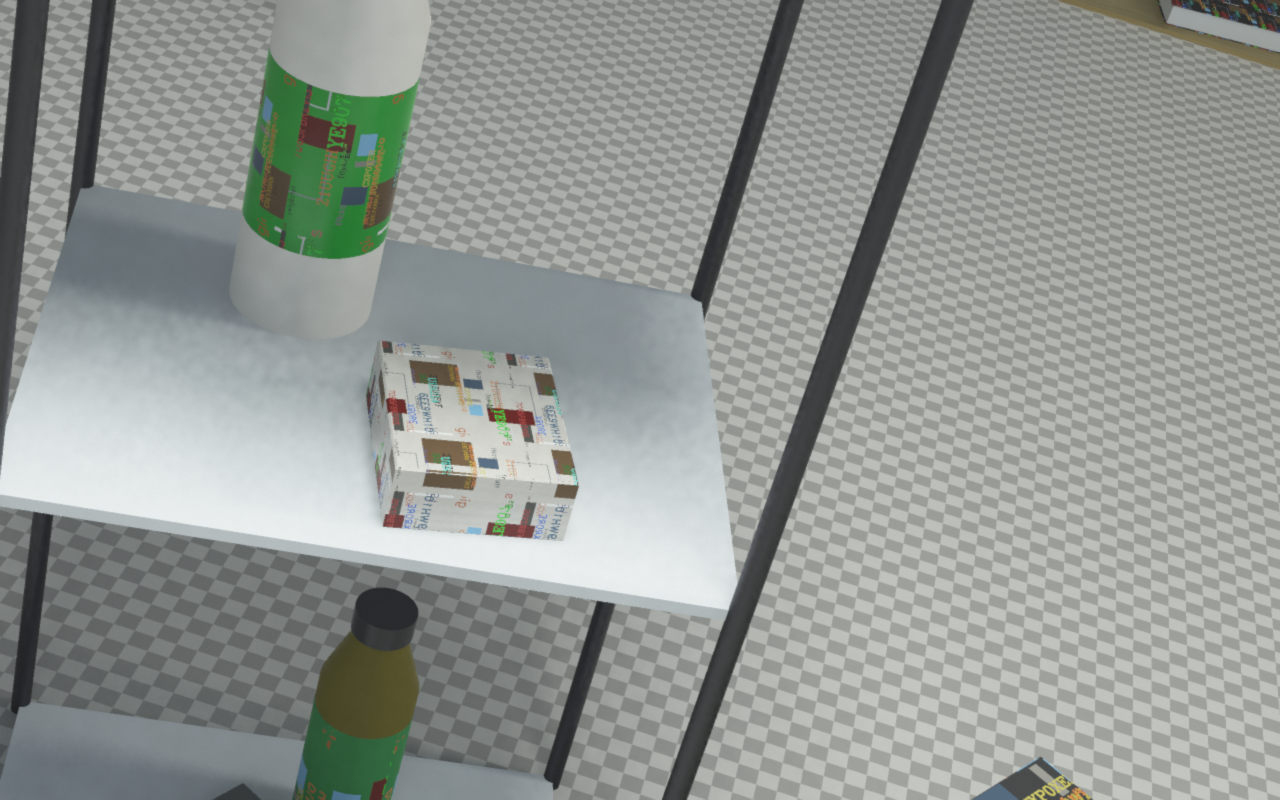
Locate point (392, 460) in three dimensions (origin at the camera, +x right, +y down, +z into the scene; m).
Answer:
(-0.092, 0.022, 0.824)

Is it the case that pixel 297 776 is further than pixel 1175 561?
No

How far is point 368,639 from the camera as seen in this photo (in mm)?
1035

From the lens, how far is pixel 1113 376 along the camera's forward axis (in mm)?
1703

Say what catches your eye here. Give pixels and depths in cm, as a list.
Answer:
- box [469, 442]: 84.0 cm

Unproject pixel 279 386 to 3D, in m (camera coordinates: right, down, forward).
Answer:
(-0.144, -0.005, 0.888)

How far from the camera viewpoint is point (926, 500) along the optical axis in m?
1.50

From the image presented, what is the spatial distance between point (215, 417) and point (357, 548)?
8.8 centimetres

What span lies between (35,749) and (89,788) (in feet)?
0.12

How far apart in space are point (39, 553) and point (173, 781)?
138 mm

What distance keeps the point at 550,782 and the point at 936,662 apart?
29.1 cm

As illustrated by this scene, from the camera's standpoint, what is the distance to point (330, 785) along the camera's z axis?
1.08 m

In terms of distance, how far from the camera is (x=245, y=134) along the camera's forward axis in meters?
1.68

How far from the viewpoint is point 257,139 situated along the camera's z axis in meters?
0.89

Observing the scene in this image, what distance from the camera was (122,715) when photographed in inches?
45.52

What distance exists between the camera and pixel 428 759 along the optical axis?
3.886 ft

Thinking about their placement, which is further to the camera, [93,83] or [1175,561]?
[1175,561]

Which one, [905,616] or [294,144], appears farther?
[905,616]
